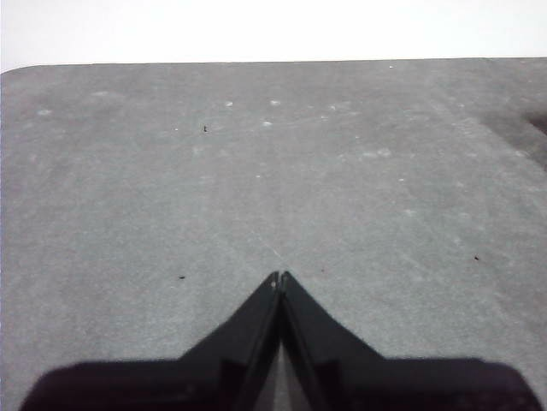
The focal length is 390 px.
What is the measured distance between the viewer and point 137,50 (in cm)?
68.7

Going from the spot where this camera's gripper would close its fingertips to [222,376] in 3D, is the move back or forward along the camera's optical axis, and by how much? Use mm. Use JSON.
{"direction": "back", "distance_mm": 77}

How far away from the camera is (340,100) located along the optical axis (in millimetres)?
562

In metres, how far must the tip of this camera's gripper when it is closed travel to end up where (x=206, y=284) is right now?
0.15

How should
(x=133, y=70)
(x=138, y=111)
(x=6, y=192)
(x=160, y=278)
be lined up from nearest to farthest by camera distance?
(x=160, y=278) < (x=6, y=192) < (x=138, y=111) < (x=133, y=70)

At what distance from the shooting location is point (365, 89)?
1.964ft

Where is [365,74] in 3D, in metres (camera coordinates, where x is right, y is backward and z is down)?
(0.144, -0.657, -0.221)

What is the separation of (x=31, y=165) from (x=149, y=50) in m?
0.37

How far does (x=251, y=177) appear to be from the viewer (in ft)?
1.28

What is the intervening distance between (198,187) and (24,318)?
0.18 metres

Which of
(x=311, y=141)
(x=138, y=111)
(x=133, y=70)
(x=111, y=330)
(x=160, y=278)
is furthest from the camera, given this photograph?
(x=133, y=70)

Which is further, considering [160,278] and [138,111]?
[138,111]

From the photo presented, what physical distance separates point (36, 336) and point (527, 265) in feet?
1.11

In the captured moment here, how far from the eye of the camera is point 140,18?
65.8 cm

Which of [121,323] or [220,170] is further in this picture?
[220,170]

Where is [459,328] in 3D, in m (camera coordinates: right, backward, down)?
(0.113, -0.245, 0.077)

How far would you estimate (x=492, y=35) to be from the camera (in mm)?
719

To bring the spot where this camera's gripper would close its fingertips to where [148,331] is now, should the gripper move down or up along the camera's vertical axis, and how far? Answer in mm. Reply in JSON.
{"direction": "down", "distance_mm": 51}

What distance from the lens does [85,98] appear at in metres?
0.56

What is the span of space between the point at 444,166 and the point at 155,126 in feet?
1.12

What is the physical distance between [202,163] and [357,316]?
23.7cm

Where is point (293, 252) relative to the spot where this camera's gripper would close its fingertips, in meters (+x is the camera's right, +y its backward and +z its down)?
(0.011, -0.168, 0.009)

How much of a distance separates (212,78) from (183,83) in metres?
0.05

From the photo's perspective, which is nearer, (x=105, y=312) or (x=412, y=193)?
(x=105, y=312)

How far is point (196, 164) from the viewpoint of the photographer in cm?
40.9

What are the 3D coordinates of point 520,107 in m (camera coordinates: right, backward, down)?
(0.332, -0.540, -0.136)

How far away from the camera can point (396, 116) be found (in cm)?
51.5
